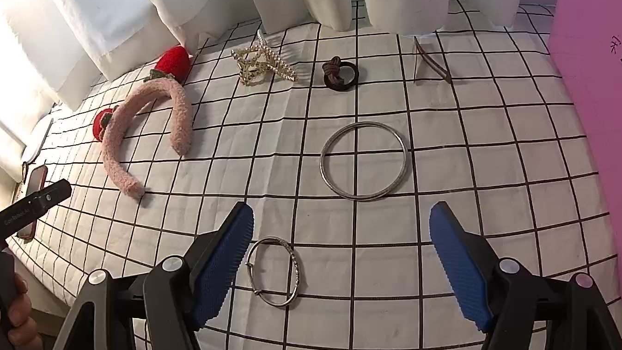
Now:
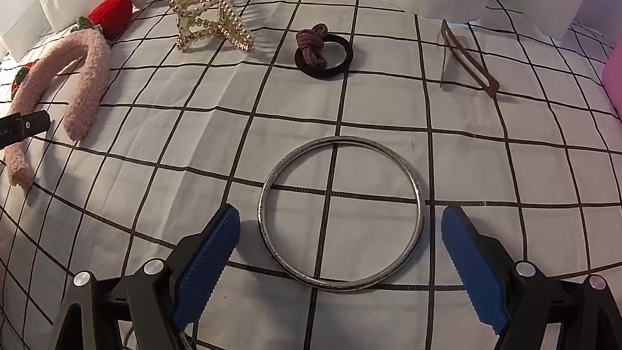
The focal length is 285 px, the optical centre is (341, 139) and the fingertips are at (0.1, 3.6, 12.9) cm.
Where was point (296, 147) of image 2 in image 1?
[334, 132]
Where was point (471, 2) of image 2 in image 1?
[431, 19]
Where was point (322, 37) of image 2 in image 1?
[338, 64]
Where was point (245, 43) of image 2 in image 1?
[291, 75]
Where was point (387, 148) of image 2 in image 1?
[385, 125]
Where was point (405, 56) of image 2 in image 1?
[391, 68]
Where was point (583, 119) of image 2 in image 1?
[525, 84]
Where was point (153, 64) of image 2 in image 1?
[227, 97]
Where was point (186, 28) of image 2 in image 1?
[246, 70]
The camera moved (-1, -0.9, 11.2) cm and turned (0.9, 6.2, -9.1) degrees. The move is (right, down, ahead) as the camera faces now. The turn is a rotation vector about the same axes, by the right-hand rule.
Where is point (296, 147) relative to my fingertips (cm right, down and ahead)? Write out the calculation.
Same point in image 1: (334, 132)
Lens distortion: small
With the camera's turn undone = (334, 132) rotated by (-0.9, -6.2, 9.1) degrees = (304, 133)
Parallax in y = 133 − 147 = -14 px
Pixels from centre = 133 − 139 = -6 px
Depth = (focal length × move down − pixels from centre × move ahead) ÷ parallax = (285 × (-0.9) − (-6) × 11.2) ÷ (-14) = (-256.5 − (-67.2)) ÷ (-14) = -189.3 ÷ (-14) = 13.5 cm
Right of the camera = (x − centre x) × depth ÷ focal length = (296 − 341) × 13.5 ÷ 285 = -2.1 cm
Down from the camera = (y − centre y) × depth ÷ focal length = (147 − 139) × 13.5 ÷ 285 = 0.4 cm
Offset = (right, down, depth) − fingertips = (-2.1, 0.4, 13.5) − (0.1, 3.6, 12.9) = (-2.2, -3.2, 0.6) cm
If I closed now, would that point be between the fingertips? no
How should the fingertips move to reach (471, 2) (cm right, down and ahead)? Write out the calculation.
Same point in image 1: (431, 19)
Lens distortion: too large to triangulate
Depth ≈ 18.3 cm
Right of the camera ≈ 9.9 cm
Down from the camera ≈ -10.5 cm
Offset = (right, down, depth) − fingertips = (9.9, -10.5, 18.3) − (0.1, 3.6, 12.9) = (9.8, -14.1, 5.4) cm
If I closed now, would that point be between the fingertips? no
